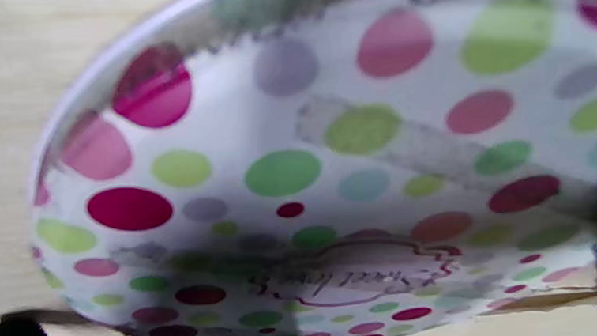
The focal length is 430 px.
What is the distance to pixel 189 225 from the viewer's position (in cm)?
6.1

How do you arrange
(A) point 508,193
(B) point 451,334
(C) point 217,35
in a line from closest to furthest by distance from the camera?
1. (C) point 217,35
2. (A) point 508,193
3. (B) point 451,334

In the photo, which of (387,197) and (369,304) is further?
(369,304)

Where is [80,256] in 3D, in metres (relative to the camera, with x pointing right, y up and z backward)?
(-0.035, -0.014, -0.064)

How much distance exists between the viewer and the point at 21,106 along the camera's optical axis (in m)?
0.064

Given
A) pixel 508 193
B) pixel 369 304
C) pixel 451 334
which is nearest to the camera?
pixel 508 193

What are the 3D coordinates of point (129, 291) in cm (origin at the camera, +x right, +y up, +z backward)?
(-3.1, -2.3, -7.5)

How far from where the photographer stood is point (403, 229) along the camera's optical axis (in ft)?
0.229

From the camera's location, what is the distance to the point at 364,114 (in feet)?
0.163

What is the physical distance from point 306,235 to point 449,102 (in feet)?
0.096

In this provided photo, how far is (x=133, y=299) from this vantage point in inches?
3.04

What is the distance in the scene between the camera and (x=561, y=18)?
0.045m

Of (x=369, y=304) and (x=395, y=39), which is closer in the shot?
(x=395, y=39)

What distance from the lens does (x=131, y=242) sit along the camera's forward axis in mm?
63

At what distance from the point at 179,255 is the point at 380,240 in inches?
1.29

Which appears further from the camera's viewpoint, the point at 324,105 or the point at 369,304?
the point at 369,304

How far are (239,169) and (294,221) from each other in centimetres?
1.5

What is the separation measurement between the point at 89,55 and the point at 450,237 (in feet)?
0.207

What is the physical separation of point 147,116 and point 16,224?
0.066 m

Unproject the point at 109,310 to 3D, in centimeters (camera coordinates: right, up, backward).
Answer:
(-3.7, -2.8, -8.0)

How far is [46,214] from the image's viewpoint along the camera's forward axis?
0.057 m

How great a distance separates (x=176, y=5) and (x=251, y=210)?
1.11 inches

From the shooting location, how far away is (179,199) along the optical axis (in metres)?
0.056
